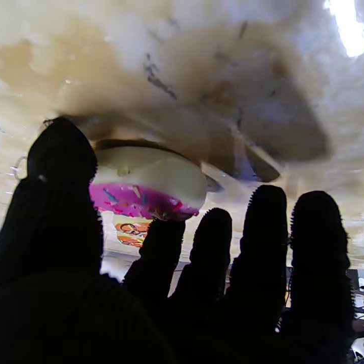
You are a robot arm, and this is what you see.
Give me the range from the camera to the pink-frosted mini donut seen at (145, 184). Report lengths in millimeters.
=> 101 millimeters
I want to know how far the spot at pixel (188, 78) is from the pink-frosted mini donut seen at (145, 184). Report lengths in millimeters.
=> 41 millimeters
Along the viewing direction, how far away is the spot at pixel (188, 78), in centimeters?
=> 7.8 centimeters
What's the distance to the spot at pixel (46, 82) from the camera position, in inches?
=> 3.3 inches
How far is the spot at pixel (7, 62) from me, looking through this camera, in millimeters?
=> 76 millimeters
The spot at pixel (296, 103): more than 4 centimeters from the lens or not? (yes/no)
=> Yes
